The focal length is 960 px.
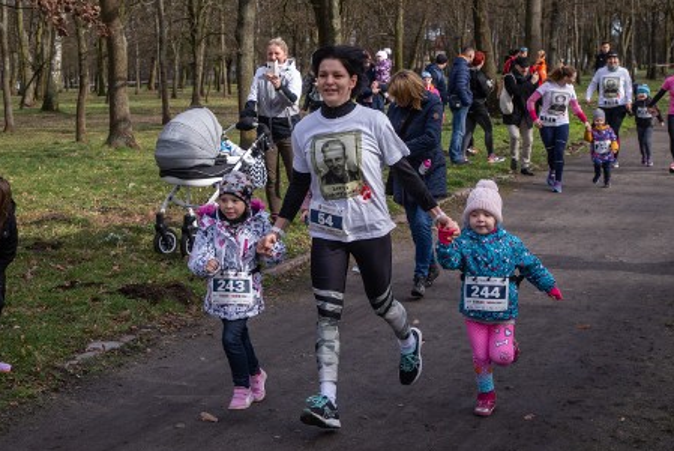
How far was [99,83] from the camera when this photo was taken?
180 feet

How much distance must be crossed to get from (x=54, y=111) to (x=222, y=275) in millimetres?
34088

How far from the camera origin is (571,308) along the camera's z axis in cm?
808

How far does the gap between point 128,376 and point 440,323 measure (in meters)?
2.55

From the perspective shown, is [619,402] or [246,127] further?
[246,127]

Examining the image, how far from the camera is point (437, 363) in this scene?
6702mm

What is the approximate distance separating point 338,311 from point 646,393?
2.02 meters

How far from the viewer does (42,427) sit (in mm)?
5525

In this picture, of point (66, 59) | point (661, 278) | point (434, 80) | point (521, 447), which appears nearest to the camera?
point (521, 447)

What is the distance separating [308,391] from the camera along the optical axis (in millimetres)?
6119

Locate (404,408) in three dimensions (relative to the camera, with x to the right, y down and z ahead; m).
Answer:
(0.40, 1.08, 5.80)

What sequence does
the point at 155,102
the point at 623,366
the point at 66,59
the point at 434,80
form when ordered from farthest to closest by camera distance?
1. the point at 66,59
2. the point at 155,102
3. the point at 434,80
4. the point at 623,366

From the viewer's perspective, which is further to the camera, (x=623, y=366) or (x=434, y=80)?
(x=434, y=80)

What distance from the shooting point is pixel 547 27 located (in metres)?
58.3

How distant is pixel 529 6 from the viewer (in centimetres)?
2495

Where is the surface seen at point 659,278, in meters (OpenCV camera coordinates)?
(2.99, 0.49, 9.15)

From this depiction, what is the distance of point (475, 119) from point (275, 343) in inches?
442

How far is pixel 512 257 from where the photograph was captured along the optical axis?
18.6ft

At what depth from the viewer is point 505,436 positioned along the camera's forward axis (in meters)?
5.34

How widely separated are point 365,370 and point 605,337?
194 cm

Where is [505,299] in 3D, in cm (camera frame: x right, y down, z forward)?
(97, 43, 564)

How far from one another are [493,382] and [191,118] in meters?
4.83

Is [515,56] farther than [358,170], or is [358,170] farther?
[515,56]
